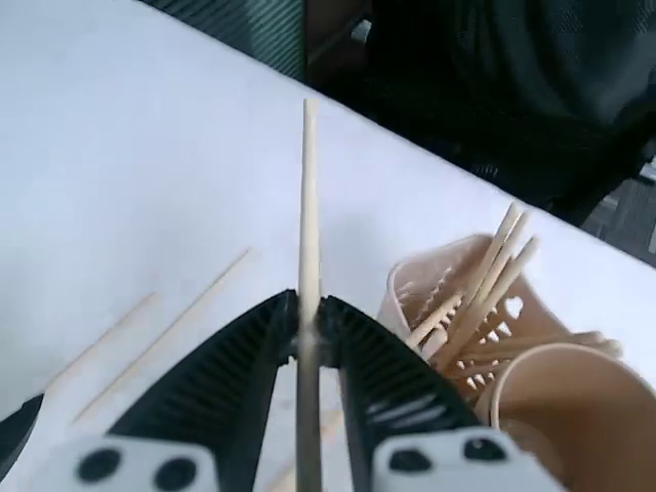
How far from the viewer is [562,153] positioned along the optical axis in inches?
27.89

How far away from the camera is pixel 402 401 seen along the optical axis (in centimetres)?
9.3

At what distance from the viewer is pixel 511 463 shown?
7.4 cm

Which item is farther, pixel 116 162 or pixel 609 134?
pixel 609 134

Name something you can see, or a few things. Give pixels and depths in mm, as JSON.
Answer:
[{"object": "basket", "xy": [410, 292], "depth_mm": 277}, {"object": "paper cup", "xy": [564, 401], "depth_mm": 231}]

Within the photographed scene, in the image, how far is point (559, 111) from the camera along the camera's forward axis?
651 mm

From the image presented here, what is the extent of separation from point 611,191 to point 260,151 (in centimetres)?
56.3

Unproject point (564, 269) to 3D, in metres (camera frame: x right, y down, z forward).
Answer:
(0.211, 0.021, 0.432)

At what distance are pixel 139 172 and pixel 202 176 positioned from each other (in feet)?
0.200

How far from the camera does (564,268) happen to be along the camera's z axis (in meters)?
0.433

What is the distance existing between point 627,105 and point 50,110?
0.691 metres

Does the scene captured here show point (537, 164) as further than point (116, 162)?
Yes

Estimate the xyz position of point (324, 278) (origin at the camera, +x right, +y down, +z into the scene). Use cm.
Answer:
(-1.2, 2.9, 41.3)

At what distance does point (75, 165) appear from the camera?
1.505 ft

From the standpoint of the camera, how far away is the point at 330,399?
1.169ft

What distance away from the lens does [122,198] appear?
0.443 metres

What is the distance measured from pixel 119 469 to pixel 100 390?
0.327 m

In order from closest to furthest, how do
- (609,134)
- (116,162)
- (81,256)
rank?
(81,256)
(116,162)
(609,134)
